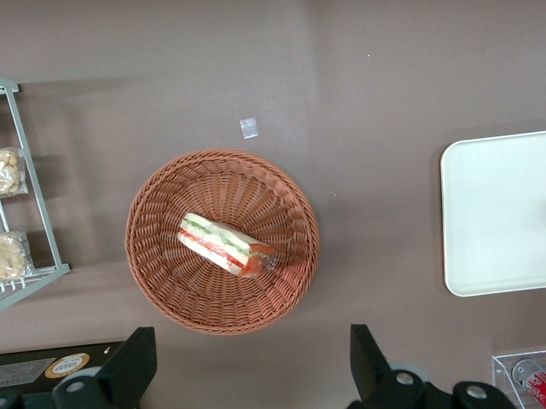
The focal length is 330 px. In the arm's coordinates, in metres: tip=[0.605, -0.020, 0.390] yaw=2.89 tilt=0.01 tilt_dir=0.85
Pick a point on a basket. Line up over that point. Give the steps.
Basket: at (234, 187)
Where the gripper would land: (268, 200)
Error right in the image ≈ -0.054 m
Error up in the image ≈ 0.021 m
Image right, in the arm's axes = (cos(yaw), sin(yaw)) = (cos(2.89), sin(2.89)) = (-0.969, 0.249)
Image up, in the arm's axes = (-sin(yaw), cos(yaw)) = (-0.249, -0.969)
Move = error right × image right + error up × image up = -0.054 × (-0.969, 0.249) + 0.021 × (-0.249, -0.969) = (0.047, -0.034) m
Goal = tip + move = (0.605, -0.020) + (0.047, -0.034) = (0.652, -0.054) m
Length of the move = √(0.047² + (-0.034)²) = 0.058 m
Lined up already (within 0.02 m)? 0.058 ≥ 0.02, so no
